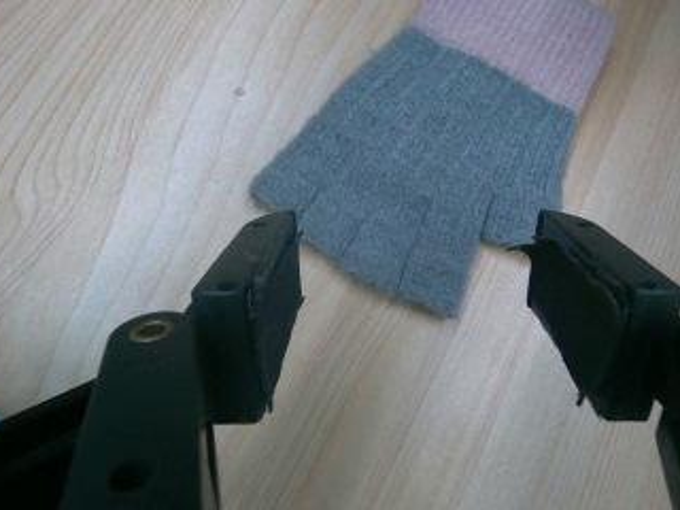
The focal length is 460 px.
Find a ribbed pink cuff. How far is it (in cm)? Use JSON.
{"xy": [540, 39], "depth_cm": 21.6}
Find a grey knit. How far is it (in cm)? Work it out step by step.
Position in the image: (419, 168)
Opposite edges: (339, 89), (515, 243)
Size in pixels = sqrt((515 - 339)^2 + (243 - 89)^2) = 234 px
Actual size: about 9.8 cm
Distance from the camera = focal length * actual size / size in pixels = 460 * 9.8 / 234 = 19.3 cm
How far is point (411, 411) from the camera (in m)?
0.170
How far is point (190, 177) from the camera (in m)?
0.182
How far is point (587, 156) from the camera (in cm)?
20.5
